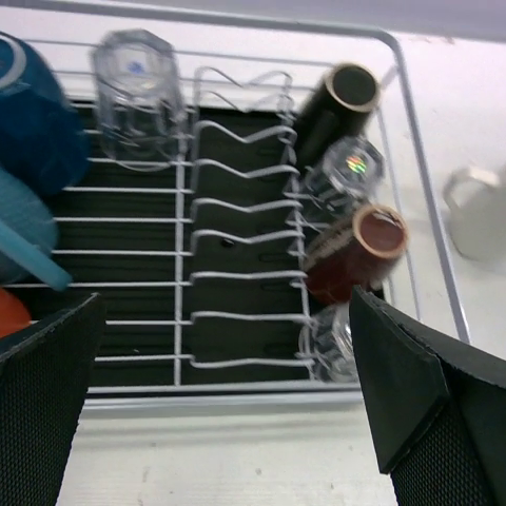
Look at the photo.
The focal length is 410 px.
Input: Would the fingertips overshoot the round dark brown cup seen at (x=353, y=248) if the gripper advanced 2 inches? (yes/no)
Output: No
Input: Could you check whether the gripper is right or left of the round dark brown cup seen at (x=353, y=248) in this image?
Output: Left
